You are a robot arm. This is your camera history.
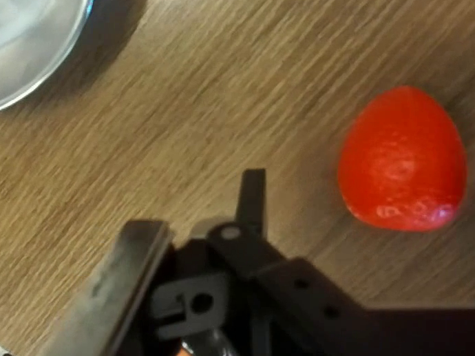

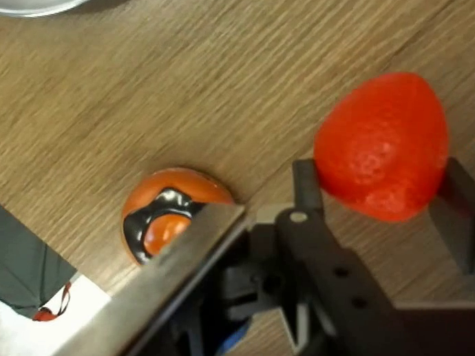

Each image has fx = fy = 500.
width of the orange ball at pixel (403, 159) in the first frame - 4.1 centimeters
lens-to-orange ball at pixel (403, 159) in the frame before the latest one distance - 15.8 centimeters
